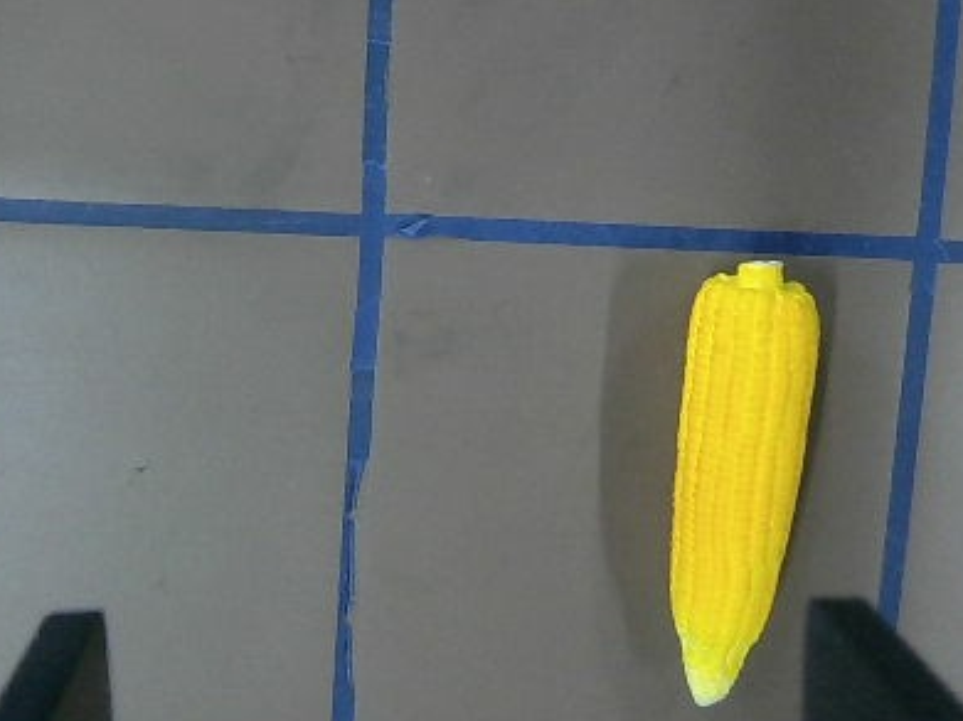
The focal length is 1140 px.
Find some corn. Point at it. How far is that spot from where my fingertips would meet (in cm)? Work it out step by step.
Where the fingertips would meet: pixel (449, 631), depth ≈ 16.0 cm
Corn: pixel (749, 365), depth ≈ 44.4 cm
Ahead = object depth - fingertip depth = 44.4 - 16.0 = 28.4 cm
Right of the fingertips ≈ 13.8 cm
Down from the fingertips ≈ -0.1 cm
Straight-line distance = √(ahead² + right² + down²) = √(28.4² + 13.8² + (-0.1)²) = 31.6 cm
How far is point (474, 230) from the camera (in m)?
0.480
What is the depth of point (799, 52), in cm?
47.4
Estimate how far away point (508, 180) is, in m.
0.478
